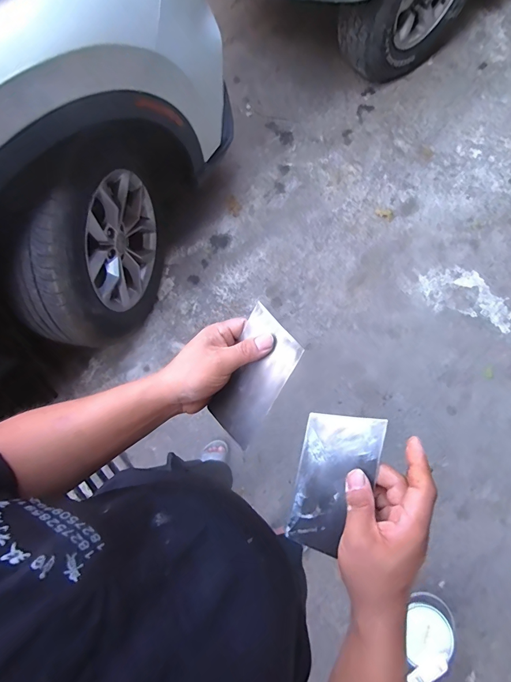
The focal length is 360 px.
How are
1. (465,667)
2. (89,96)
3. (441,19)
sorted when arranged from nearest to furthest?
(89,96) → (465,667) → (441,19)

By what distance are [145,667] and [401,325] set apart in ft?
4.898

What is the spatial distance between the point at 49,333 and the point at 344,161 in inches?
63.05

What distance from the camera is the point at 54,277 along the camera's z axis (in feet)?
3.082

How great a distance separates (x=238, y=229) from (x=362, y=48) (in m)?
1.026

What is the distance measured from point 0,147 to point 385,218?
1501 mm

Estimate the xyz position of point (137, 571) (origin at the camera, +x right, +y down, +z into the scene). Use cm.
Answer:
(-8.0, 15.7, 24.5)

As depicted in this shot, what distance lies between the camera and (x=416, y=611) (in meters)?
1.066

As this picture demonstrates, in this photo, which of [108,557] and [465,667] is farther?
[465,667]

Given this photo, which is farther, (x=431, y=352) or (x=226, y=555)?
(x=431, y=352)

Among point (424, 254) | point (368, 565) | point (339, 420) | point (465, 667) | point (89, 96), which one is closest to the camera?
point (368, 565)

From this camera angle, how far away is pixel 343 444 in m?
0.349

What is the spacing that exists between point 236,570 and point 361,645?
0.379ft

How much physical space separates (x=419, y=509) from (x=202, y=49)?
1.270 metres

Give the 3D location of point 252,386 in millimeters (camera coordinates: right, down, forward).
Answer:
(-3, 48, 372)

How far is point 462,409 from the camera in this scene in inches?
54.61

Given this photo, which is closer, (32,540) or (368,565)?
(32,540)

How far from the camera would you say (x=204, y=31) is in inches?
40.24

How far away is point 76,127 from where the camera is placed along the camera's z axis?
2.727ft

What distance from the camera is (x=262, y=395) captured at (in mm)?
362

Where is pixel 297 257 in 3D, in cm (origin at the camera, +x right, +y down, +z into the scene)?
(19.4, -38.2, 164.5)

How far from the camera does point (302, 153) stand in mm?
1851

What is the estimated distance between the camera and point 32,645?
0.571 feet
